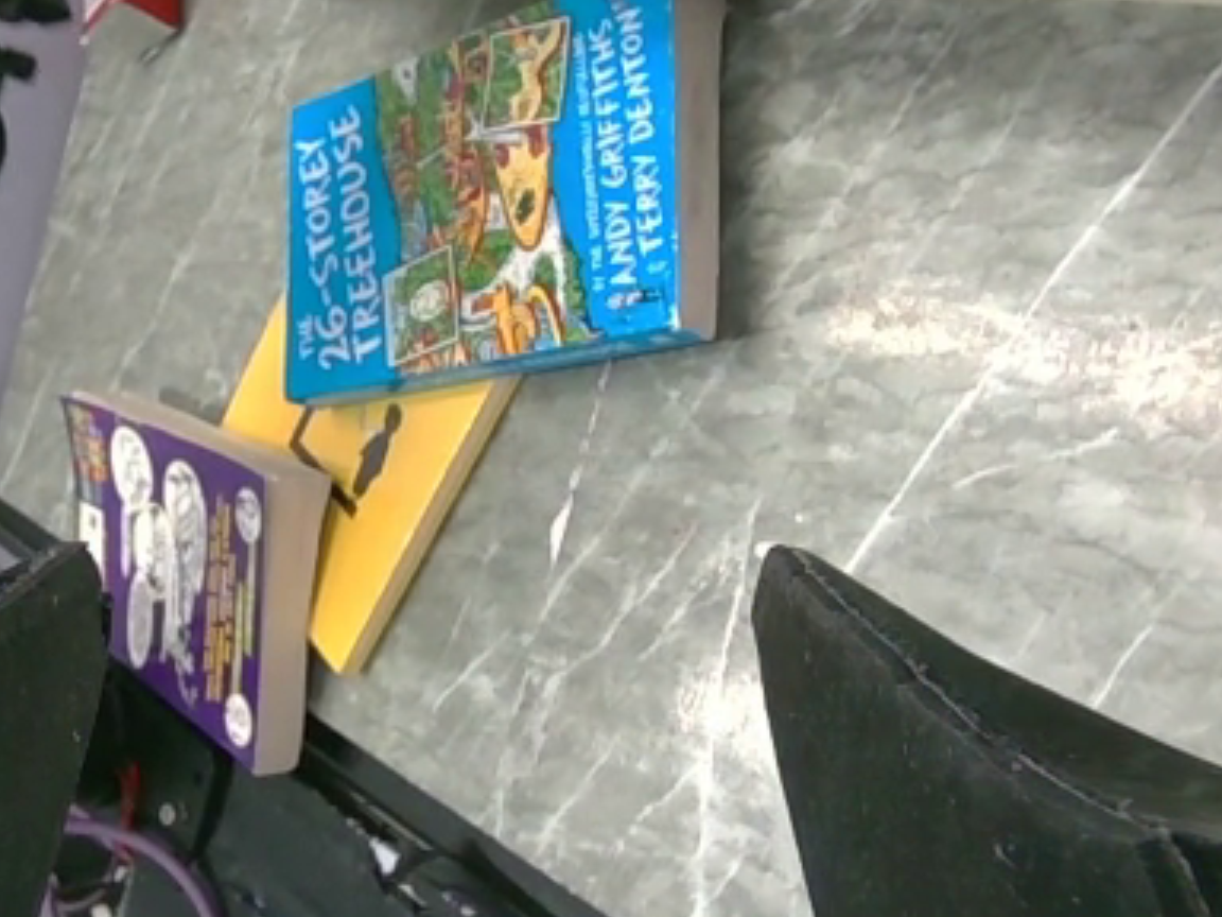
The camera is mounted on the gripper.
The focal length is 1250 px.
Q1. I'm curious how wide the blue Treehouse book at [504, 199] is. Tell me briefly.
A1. Close to 13.2 cm.

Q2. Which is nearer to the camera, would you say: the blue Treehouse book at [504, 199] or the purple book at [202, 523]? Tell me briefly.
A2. The blue Treehouse book sits closer.

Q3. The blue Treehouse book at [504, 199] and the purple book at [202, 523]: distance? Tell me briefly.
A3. About 21.1 cm, straight-line.

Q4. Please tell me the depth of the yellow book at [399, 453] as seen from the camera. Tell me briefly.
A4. Approximately 50.7 cm.

